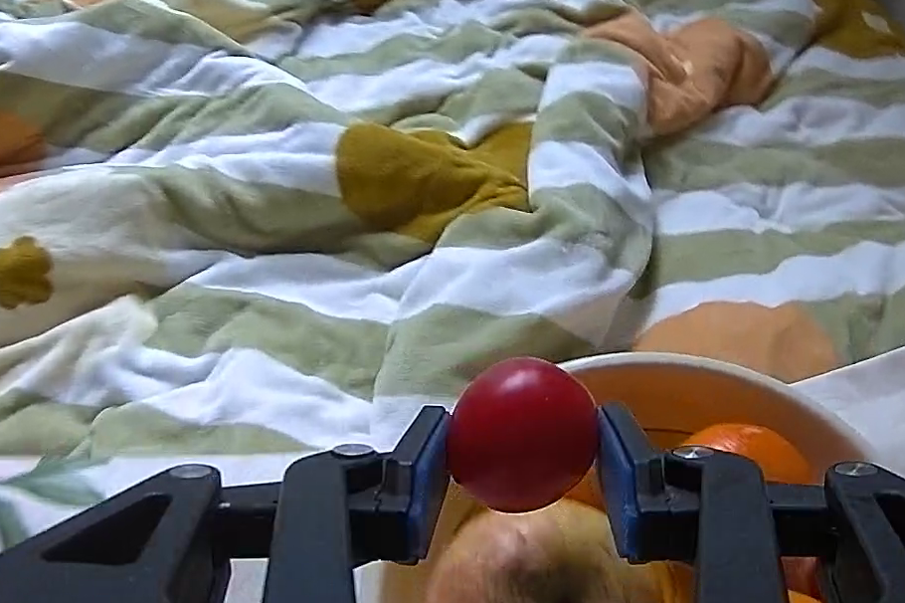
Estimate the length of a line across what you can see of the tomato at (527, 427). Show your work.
Real size ≈ 2.9 cm
Opposite edges: (470, 494), (572, 377)
Apparent size = √((572 − 470)² + (494 − 377)²) = 155 px
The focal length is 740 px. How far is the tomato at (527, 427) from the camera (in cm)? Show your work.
Distance from the camera = focal length × real size ÷ apparent size = 740 × 2.9 ÷ 155 = 13.8 cm
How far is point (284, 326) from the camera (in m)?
0.533
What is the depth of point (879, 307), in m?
0.525
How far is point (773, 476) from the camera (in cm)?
22.0
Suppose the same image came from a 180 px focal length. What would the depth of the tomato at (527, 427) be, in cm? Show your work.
Distance from the camera = focal length × real size ÷ apparent size = 180 × 2.9 ÷ 155 = 3.4 cm
